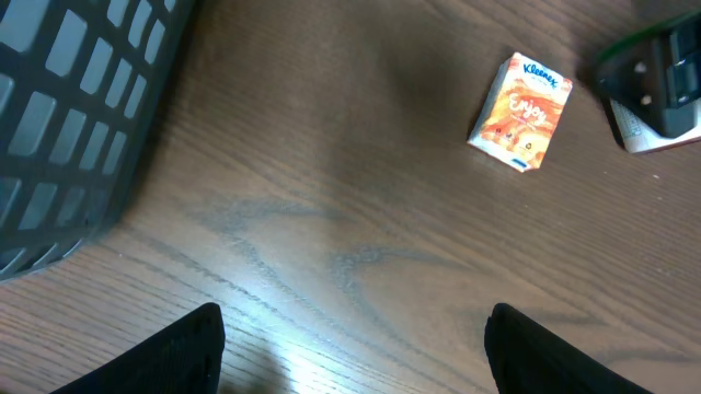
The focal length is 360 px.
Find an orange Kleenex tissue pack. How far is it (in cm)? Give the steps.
Location: (527, 99)
Endpoints: (500, 160), (542, 66)
Apparent span = sqrt((542 - 500)^2 + (160 - 66)^2) = 103 px
True span: about 7.5 cm
Depth = focal length * true span / apparent span = 360 * 7.5 / 103 = 26.2 cm
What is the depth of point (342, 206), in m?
0.268
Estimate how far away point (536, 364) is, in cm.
7.1
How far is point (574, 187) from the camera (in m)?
0.284
